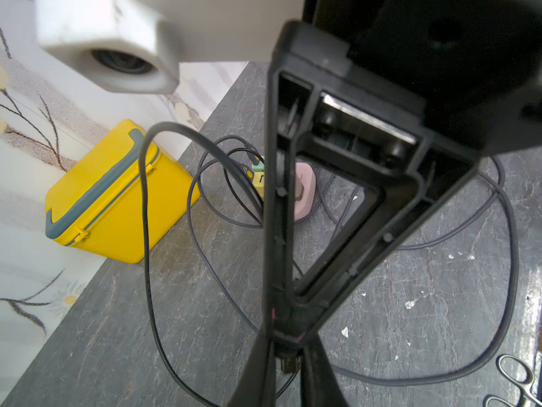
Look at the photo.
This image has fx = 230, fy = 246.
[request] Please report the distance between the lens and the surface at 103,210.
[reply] 40.0 cm
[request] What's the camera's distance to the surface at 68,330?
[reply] 48.4 cm
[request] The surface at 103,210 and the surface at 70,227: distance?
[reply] 4.8 cm
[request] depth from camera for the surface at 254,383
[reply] 6.3 cm
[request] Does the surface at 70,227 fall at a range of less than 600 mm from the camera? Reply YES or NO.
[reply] YES
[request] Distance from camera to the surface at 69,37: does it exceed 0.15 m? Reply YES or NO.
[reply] NO
